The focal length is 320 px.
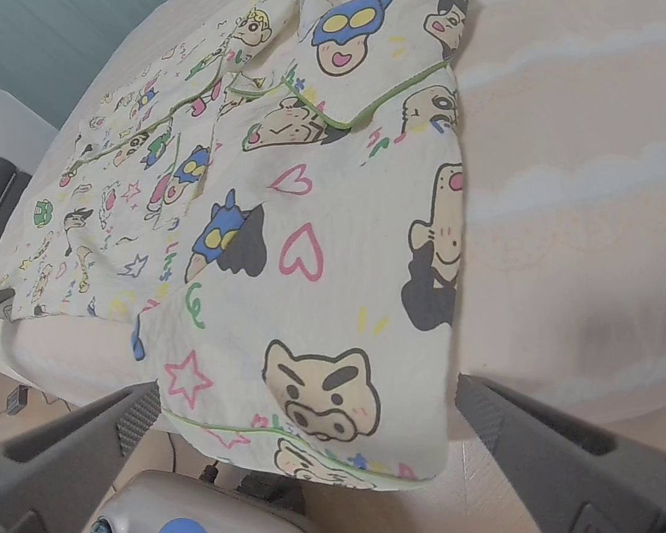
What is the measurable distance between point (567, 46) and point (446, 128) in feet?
0.300

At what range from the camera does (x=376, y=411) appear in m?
0.105

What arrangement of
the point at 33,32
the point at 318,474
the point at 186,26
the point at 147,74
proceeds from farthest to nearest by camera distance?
the point at 33,32, the point at 186,26, the point at 147,74, the point at 318,474

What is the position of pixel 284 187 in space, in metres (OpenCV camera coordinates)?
(-0.023, -0.038, 0.147)

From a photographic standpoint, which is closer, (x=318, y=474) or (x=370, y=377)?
(x=370, y=377)

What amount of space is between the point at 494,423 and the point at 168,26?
944 millimetres

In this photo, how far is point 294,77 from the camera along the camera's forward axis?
157 millimetres

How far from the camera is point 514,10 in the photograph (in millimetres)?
140

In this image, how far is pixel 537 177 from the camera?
4.14 inches

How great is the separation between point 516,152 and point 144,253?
22.0 centimetres

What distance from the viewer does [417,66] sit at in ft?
0.436

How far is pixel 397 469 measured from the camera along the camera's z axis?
10.7 centimetres

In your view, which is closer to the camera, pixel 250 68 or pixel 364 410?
pixel 364 410

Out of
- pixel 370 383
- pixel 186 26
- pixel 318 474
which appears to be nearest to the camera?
pixel 370 383

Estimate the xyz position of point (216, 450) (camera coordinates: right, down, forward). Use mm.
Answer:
(-59, 98, 148)

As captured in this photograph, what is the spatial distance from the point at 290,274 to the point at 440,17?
155 mm

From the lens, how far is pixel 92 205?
0.276 metres

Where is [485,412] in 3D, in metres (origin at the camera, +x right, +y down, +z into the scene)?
(0.042, 0.041, 0.081)

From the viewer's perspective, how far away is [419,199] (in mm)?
118

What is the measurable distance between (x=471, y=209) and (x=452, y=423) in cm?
7.6

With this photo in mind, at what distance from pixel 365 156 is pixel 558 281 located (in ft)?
0.298

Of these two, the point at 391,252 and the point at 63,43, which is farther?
the point at 63,43

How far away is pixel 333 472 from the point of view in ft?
0.417
